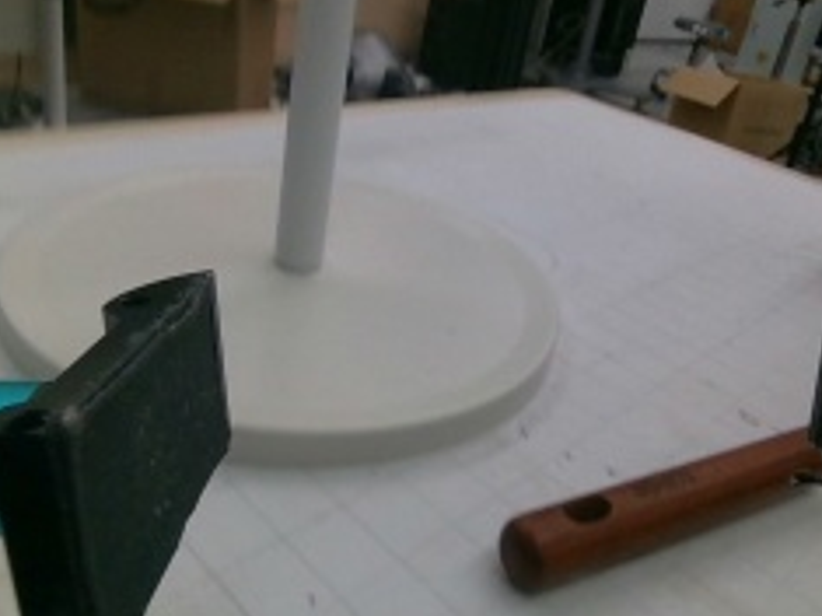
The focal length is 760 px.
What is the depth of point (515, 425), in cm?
25.3
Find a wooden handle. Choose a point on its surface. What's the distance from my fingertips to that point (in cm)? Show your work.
Where the fingertips would meet: pixel (509, 330), depth ≈ 11.4 cm
Wooden handle: pixel (617, 523), depth ≈ 19.7 cm
Ahead = object depth − fingertip depth = 19.7 − 11.4 = 8.3 cm
Right of the fingertips ≈ 3.5 cm
Down from the fingertips ≈ 5.6 cm
Straight-line distance = √(ahead² + right² + down²) = √(8.3² + 3.5² + 5.6²) = 10.6 cm
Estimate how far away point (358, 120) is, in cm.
52.9
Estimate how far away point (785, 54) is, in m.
3.433
